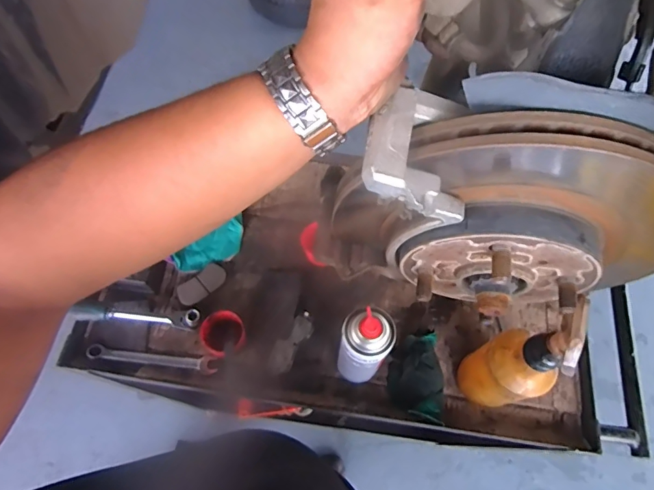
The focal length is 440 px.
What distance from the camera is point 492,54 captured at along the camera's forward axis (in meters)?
0.259

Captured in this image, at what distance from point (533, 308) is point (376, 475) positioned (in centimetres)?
90.4

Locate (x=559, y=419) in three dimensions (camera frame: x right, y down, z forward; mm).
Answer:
(359, 270, 677)

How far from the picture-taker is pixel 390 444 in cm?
139.6

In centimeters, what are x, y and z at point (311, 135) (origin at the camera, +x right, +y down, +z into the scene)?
(-0.9, -5.9, 23.6)

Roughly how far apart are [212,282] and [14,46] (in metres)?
0.475

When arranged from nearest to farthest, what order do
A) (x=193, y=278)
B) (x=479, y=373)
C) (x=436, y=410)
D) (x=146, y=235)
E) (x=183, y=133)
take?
(x=183, y=133) < (x=146, y=235) < (x=479, y=373) < (x=436, y=410) < (x=193, y=278)

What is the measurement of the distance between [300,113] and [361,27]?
5.1 cm

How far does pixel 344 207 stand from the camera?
32.4 cm

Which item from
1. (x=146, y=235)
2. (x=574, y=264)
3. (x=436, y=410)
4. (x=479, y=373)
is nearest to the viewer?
(x=146, y=235)

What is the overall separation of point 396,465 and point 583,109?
139.2cm

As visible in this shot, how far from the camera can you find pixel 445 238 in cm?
29.2

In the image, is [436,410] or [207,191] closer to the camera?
[207,191]

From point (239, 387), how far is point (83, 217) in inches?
19.33

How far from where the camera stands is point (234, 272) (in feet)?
2.563

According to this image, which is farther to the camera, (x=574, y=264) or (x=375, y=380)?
(x=375, y=380)

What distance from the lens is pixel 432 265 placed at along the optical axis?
33.3 centimetres

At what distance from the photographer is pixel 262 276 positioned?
775 millimetres

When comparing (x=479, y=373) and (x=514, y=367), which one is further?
(x=479, y=373)

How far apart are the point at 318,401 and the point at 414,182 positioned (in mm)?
507

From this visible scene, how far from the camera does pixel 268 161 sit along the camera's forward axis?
0.812ft

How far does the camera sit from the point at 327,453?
1381 millimetres

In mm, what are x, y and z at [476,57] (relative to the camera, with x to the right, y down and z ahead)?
(89, -111, 261)
